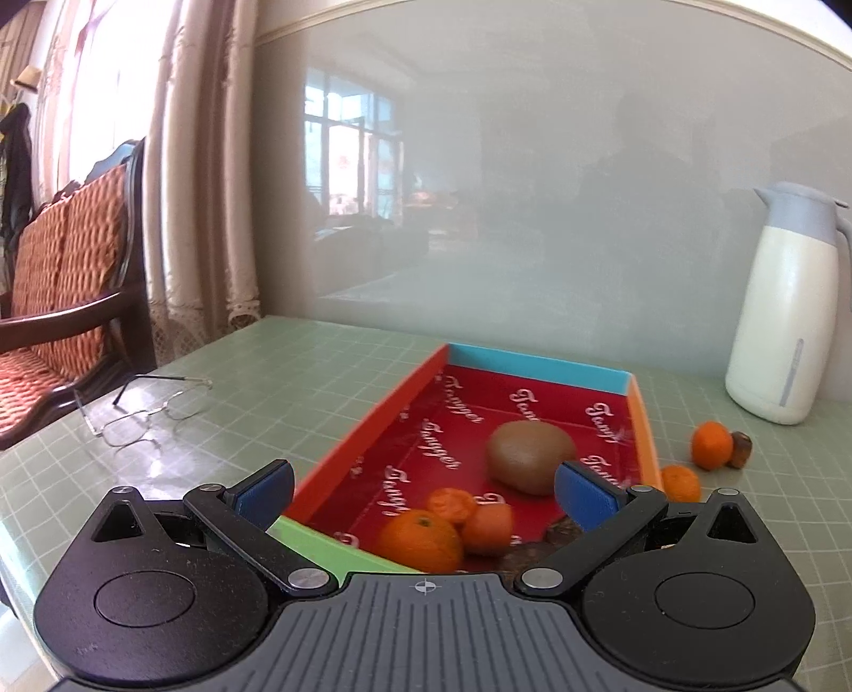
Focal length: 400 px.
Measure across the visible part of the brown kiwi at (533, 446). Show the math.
Actual size ≈ 4.8 cm
Endpoints: (514, 489), (545, 421)
Apparent size = sqrt((545 - 514)^2 + (489 - 421)^2) = 75 px
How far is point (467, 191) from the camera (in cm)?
49.3
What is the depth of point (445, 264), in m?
0.54
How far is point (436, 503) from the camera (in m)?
0.21
